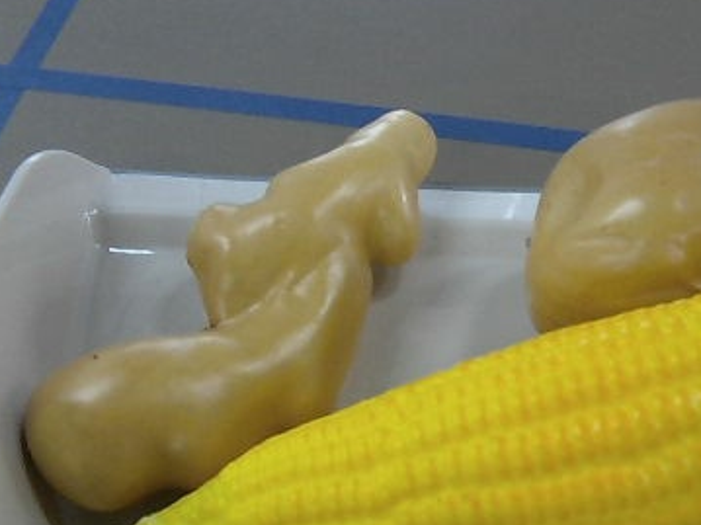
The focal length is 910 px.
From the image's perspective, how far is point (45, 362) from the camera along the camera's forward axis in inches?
8.65

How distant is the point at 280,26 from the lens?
31.4 cm

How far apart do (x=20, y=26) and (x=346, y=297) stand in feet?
0.596

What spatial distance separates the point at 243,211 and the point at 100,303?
5.0 cm

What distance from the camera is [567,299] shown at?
18.9 cm

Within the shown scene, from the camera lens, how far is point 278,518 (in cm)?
16.3

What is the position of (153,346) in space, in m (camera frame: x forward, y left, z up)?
(0.197, 0.042, -0.018)

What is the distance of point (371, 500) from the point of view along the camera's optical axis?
157 mm

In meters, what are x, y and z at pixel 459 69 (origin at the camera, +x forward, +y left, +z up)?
(0.295, -0.035, 0.062)

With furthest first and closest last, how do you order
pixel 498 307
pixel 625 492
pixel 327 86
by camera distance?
1. pixel 327 86
2. pixel 498 307
3. pixel 625 492

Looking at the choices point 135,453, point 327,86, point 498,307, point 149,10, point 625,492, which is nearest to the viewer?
point 625,492

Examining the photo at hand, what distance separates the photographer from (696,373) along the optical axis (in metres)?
0.149

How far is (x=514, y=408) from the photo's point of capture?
0.511 ft

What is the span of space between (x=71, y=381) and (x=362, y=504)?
7.2 cm

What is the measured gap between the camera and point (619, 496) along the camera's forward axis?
0.480ft

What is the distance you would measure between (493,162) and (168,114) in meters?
0.102

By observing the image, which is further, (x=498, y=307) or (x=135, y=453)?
(x=498, y=307)

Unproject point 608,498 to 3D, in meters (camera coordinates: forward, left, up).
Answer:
(0.147, -0.043, -0.039)

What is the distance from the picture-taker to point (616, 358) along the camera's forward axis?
15.5 centimetres

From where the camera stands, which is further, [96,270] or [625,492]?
[96,270]
